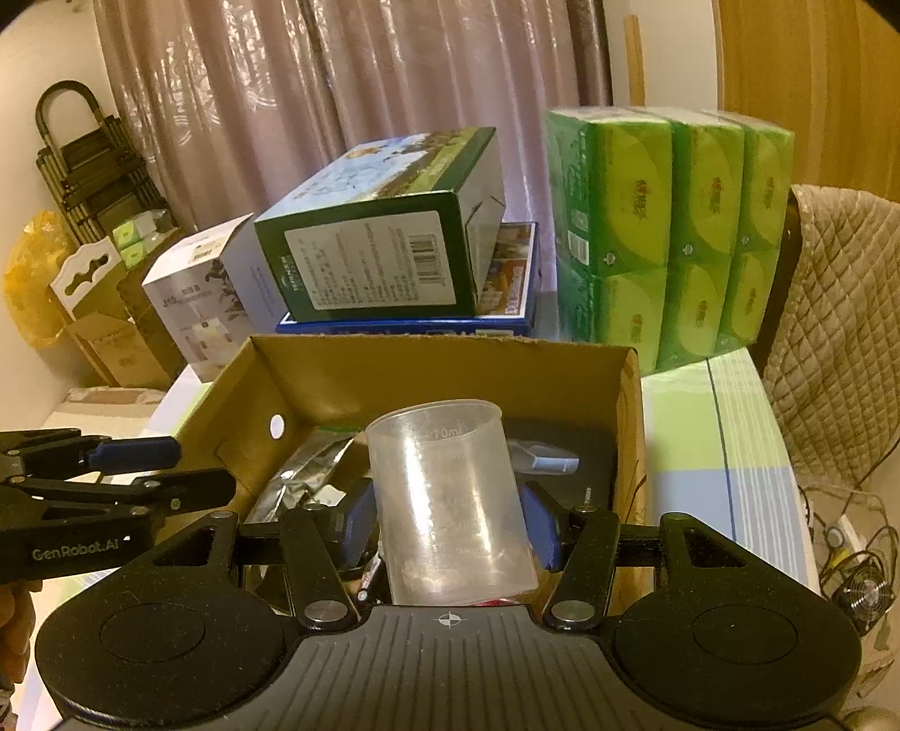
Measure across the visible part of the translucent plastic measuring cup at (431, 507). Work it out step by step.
True size ≈ 4.6 cm
Opposite edges: (378, 519), (516, 489)
Size in the image = √((516 - 378)² + (519 - 489)²) = 141 px
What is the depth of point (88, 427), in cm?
100.5
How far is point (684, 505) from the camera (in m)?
0.31
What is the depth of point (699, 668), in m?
0.04
